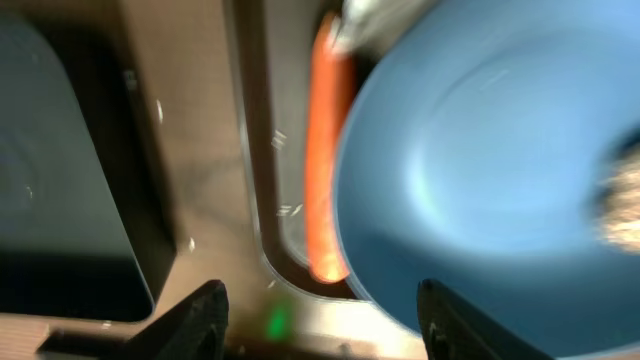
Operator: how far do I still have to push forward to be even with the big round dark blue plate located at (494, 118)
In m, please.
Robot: About 0.09 metres, forward only.
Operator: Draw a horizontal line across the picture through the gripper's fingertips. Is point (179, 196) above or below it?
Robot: In the picture, point (179, 196) is above the gripper's fingertips.
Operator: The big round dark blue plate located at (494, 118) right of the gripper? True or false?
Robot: true
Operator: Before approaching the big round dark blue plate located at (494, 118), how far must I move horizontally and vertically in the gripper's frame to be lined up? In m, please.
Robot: Move 0.09 metres to the right and 0.03 metres up.
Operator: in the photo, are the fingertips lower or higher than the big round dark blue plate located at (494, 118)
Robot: In the photo, the fingertips appear lower than the big round dark blue plate located at (494, 118).
